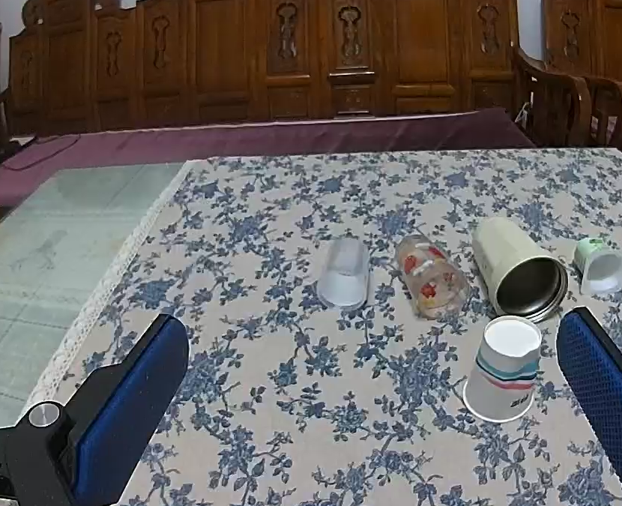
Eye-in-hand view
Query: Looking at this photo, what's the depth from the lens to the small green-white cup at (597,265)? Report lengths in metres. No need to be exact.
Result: 0.50 m from the camera.
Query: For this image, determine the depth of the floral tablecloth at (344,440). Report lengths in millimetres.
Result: 405 mm from the camera.
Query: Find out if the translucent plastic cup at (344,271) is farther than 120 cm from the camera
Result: No.
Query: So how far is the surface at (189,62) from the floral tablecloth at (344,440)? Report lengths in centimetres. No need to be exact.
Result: My estimate is 153 cm.
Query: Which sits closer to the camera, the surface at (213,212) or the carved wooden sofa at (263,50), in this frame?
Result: I'd say the surface at (213,212).
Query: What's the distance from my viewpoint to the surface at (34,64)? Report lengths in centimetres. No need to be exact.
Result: Around 164 cm.
